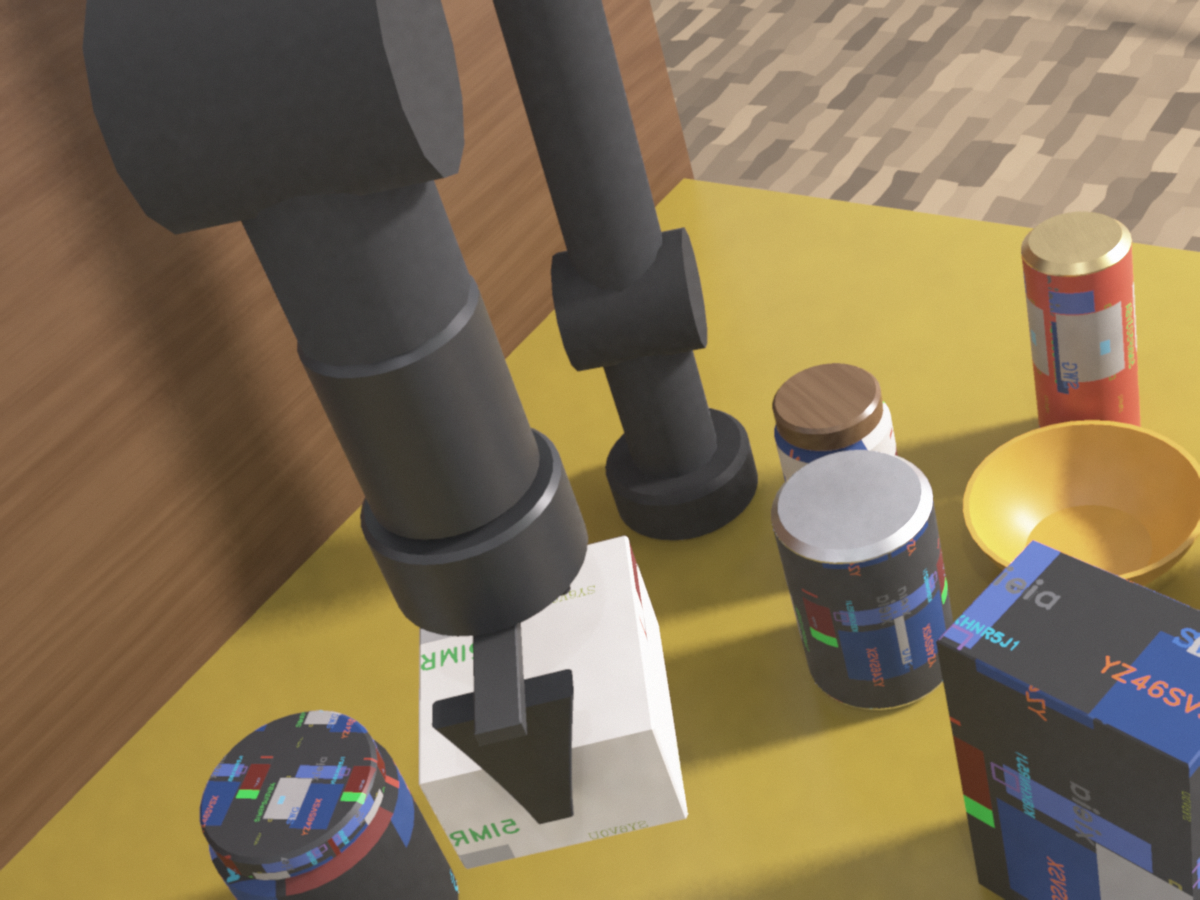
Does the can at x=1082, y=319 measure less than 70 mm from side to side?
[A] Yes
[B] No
A
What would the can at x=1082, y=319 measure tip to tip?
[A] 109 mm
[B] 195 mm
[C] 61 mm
A
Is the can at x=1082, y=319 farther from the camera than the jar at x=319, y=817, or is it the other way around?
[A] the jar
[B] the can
B
